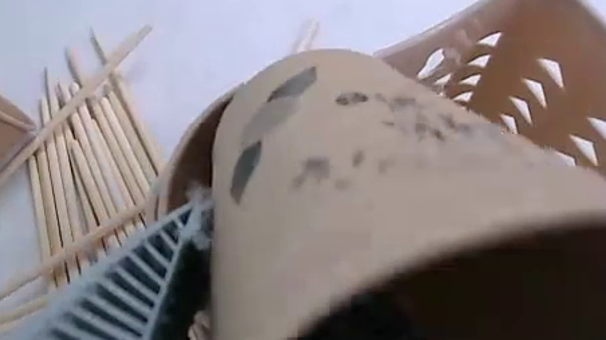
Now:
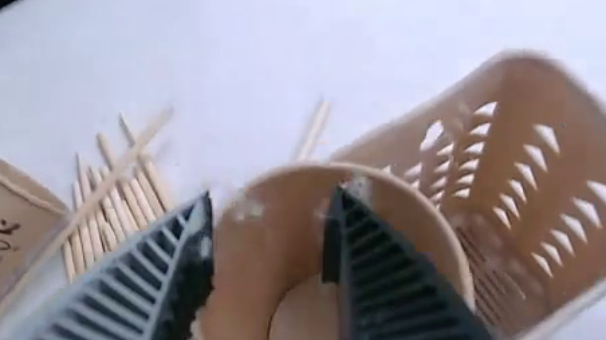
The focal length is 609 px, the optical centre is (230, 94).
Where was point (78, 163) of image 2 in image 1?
[46, 79]
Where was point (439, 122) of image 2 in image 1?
[440, 50]
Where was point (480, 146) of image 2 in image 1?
[476, 79]
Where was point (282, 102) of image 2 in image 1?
[266, 25]
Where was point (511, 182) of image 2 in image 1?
[504, 117]
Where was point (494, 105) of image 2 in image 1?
[498, 36]
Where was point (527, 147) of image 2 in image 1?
[527, 82]
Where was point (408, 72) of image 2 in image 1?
[400, 1]
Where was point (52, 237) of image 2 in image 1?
[17, 152]
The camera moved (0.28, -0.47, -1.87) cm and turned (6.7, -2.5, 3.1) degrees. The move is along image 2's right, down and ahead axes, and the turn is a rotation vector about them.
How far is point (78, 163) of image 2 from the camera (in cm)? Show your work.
Match in image 1: (46, 79)
Lens distortion: small
With the camera's turn undone = (46, 79) rotated by (-6.7, 2.5, -3.1) degrees = (75, 159)
Parallax in y = 159 - 163 = -4 px, too small to triangulate
Depth by eye ≈ 35.3 cm
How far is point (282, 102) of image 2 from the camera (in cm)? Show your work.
Match in image 1: (266, 25)
Lens distortion: small
With the camera's turn undone = (266, 25) rotated by (-6.7, 2.5, -3.1) degrees = (291, 94)
Parallax in x = 291 - 282 = 9 px, too small to triangulate
Depth by eye ≈ 35.4 cm
